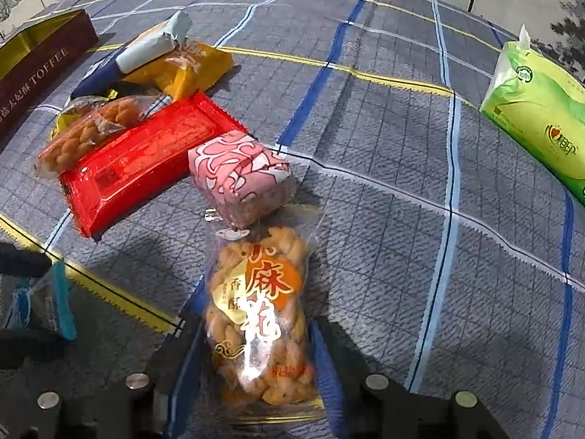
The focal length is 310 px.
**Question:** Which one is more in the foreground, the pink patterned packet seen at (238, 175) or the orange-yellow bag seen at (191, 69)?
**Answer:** pink patterned packet

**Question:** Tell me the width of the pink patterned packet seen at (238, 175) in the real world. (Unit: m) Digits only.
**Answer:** 0.039

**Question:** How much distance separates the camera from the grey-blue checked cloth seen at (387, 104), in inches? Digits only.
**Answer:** 7.3

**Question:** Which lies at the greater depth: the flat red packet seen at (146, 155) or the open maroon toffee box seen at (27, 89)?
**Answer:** open maroon toffee box

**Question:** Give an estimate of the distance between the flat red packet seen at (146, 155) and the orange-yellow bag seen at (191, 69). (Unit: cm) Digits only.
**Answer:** 7.4

